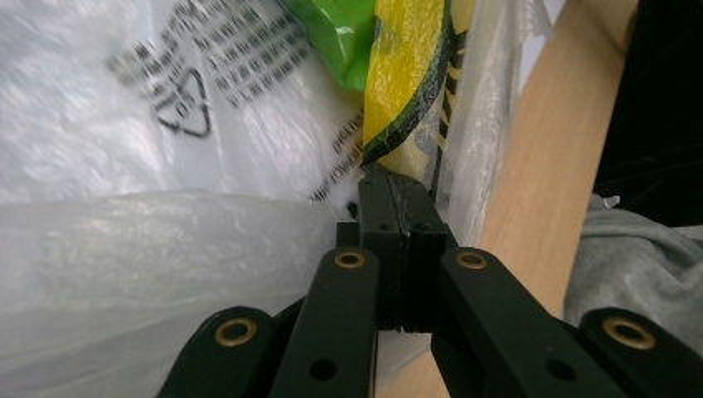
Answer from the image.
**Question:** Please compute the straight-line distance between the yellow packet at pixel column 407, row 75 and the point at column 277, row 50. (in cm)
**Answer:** The point at column 277, row 50 lies at a distance from the yellow packet at pixel column 407, row 75 of about 4.1 cm.

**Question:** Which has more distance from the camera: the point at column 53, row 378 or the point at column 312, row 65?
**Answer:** Between the point at column 53, row 378 and the point at column 312, row 65, the one that lies farther from the camera is the point at column 312, row 65.

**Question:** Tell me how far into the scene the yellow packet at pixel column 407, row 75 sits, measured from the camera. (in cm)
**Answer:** The yellow packet at pixel column 407, row 75 lies at roughly 11.5 cm from the camera.

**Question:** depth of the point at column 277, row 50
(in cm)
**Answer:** From the viewpoint of this photo, the point at column 277, row 50 is 10.6 cm away.

